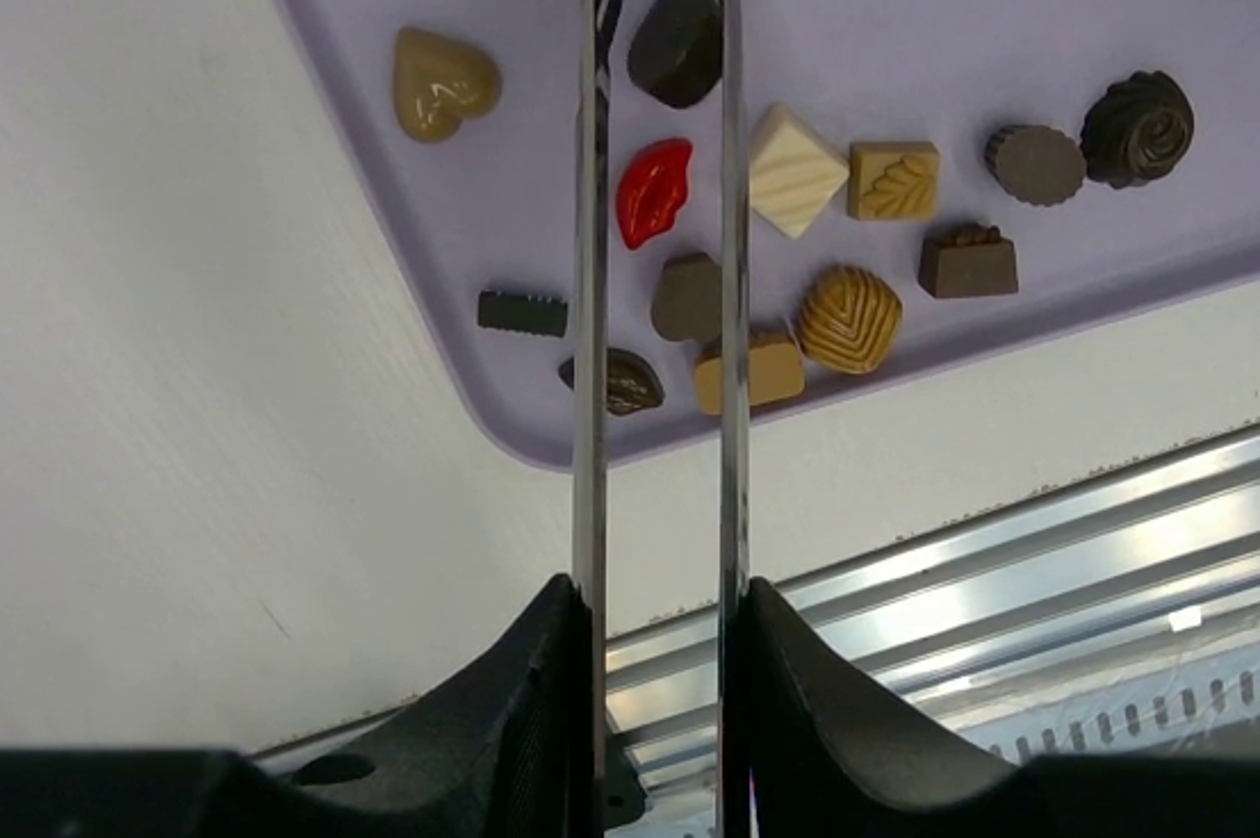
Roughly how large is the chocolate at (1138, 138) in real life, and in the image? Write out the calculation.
Actual span ~ 2.8 cm
Edge pixels: (1112, 85), (1158, 179)
Span in the image = sqrt((1158 - 1112)**2 + (179 - 85)**2) = 105 px
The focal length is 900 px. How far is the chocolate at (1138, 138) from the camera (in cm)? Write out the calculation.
Distance from the camera = focal length * actual span / span in the image = 900 * 2.8 / 105 = 24.0 cm
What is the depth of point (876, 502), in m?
0.306
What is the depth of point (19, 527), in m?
0.309
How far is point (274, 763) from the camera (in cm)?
36.4
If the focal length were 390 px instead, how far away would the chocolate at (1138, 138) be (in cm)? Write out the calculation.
Distance from the camera = focal length * actual span / span in the image = 390 * 2.8 / 105 = 10.4 cm
